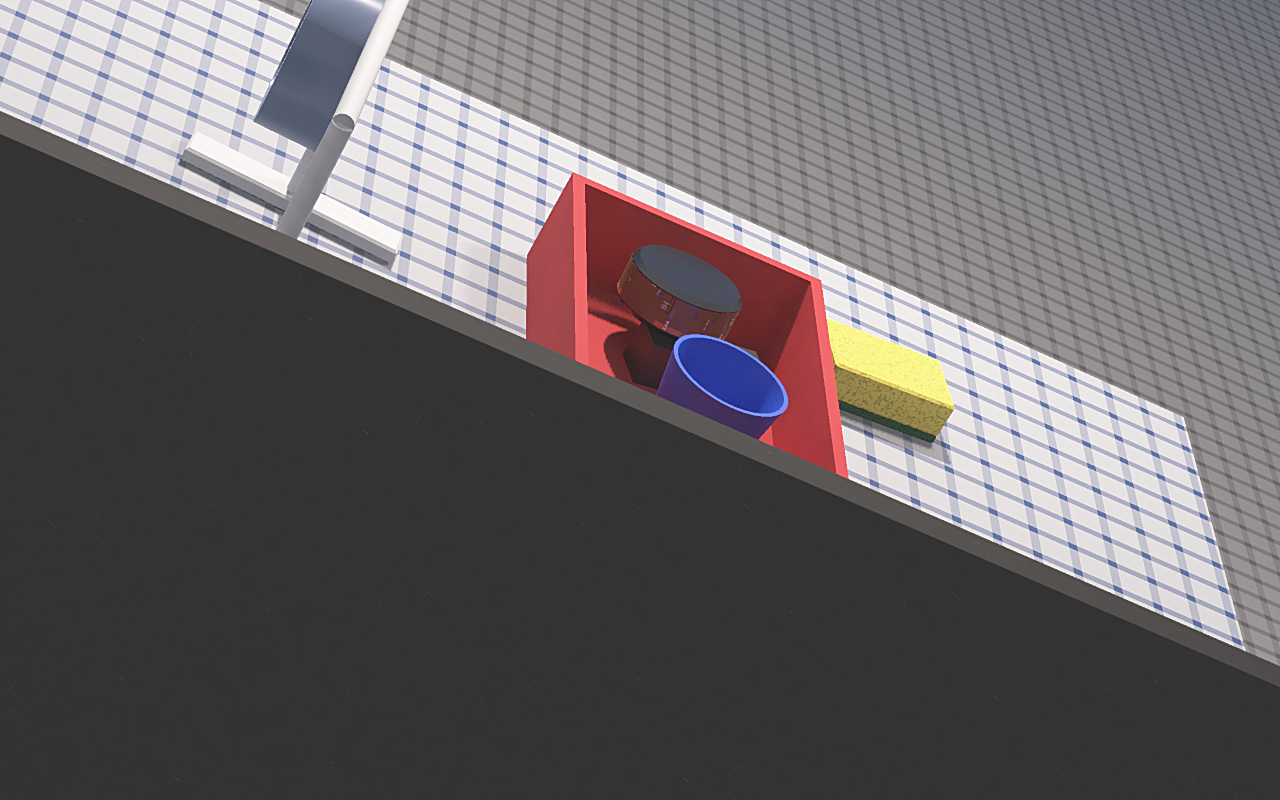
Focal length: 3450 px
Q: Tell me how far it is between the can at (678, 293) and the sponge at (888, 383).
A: 0.21 m
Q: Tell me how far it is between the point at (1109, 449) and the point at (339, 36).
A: 0.79 m
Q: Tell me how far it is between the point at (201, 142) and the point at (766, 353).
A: 0.45 m
